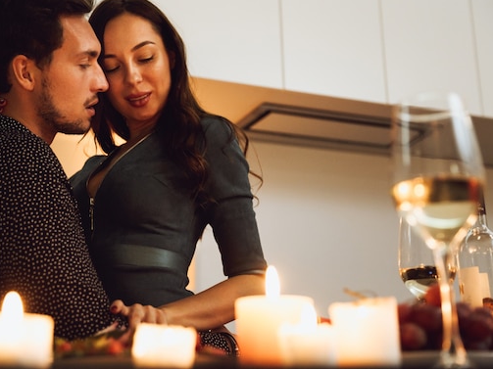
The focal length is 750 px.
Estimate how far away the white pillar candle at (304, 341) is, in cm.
52.8
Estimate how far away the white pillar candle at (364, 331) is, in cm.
57.9
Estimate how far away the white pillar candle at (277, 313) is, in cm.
65.3
